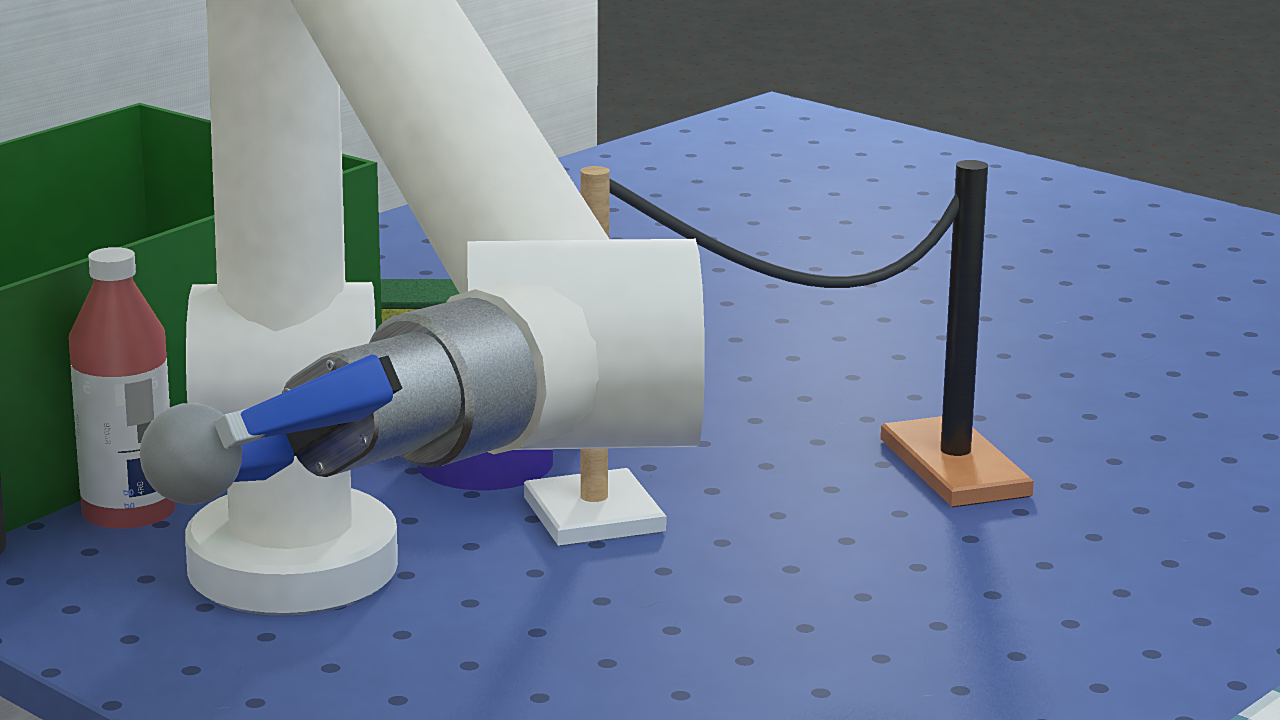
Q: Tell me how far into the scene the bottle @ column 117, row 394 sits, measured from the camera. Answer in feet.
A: ~5.8 feet
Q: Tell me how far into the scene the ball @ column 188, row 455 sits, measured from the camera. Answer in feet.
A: ~3.6 feet
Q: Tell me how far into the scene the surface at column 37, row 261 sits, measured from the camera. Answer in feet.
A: ~6.9 feet
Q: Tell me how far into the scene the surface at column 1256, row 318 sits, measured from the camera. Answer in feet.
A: ~7.2 feet
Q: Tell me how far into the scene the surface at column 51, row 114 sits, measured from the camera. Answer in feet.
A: ~8.0 feet
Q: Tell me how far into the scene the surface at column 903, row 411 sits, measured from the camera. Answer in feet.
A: ~6.5 feet
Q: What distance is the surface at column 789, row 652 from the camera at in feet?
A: ~5.4 feet
